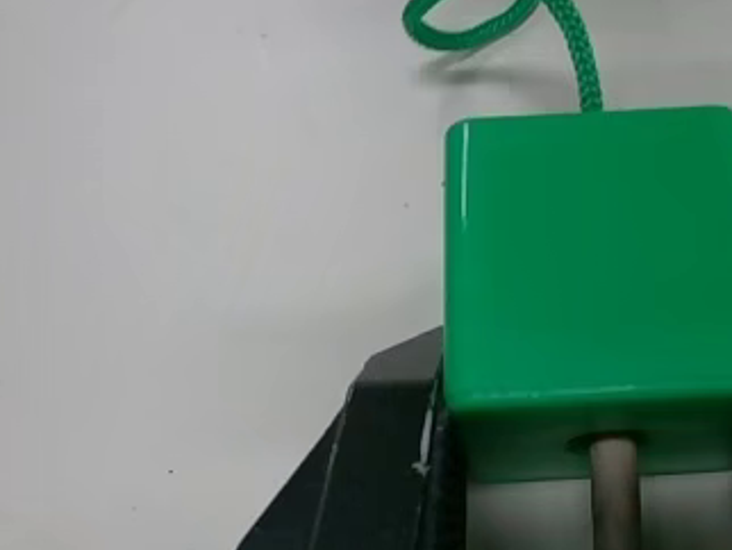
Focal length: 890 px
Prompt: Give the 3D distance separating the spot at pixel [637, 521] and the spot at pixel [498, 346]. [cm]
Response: 2.3 centimetres

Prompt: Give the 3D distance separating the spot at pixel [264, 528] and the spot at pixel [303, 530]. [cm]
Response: 0.3 centimetres

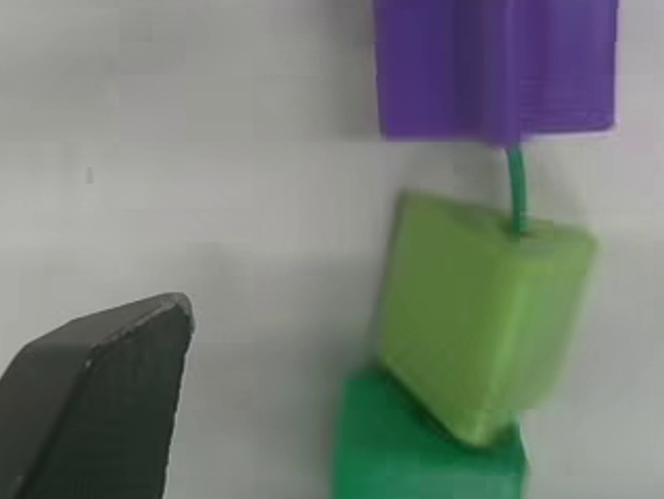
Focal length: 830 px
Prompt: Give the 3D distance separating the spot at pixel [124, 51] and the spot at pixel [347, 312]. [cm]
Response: 5.6 centimetres

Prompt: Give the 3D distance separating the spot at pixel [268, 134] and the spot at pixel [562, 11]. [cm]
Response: 5.3 centimetres

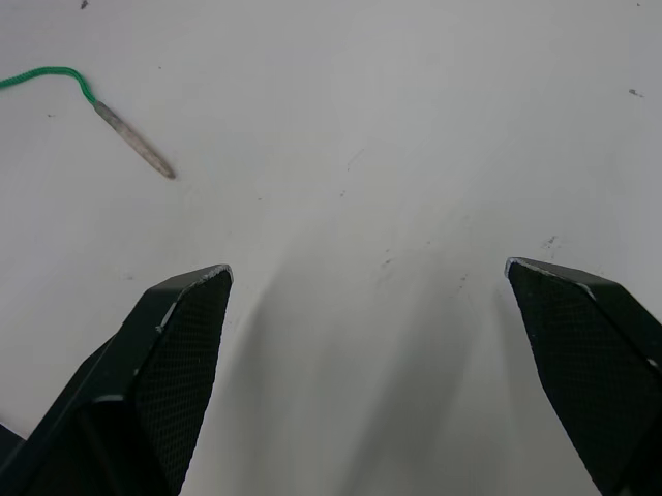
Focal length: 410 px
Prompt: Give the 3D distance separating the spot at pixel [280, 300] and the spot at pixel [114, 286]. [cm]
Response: 5.6 centimetres

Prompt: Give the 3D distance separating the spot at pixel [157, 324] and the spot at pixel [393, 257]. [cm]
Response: 8.1 centimetres

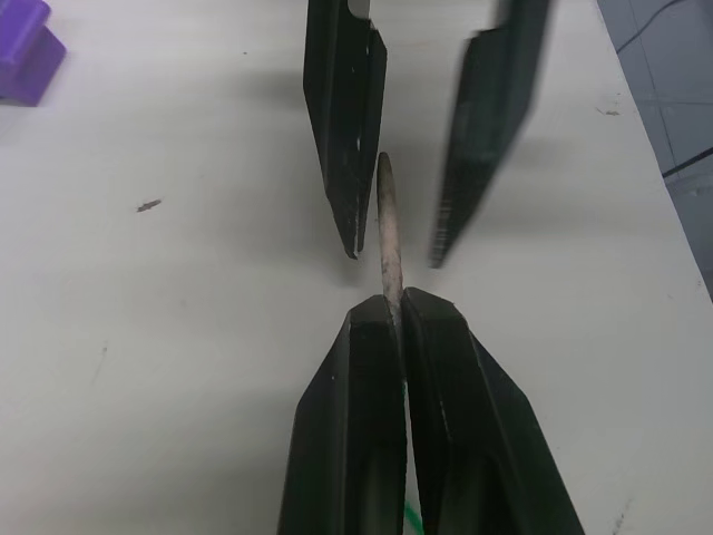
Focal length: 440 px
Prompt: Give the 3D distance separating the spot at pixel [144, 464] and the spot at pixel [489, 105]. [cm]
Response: 11.1 centimetres

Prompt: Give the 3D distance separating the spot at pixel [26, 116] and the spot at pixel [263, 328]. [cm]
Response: 12.6 centimetres

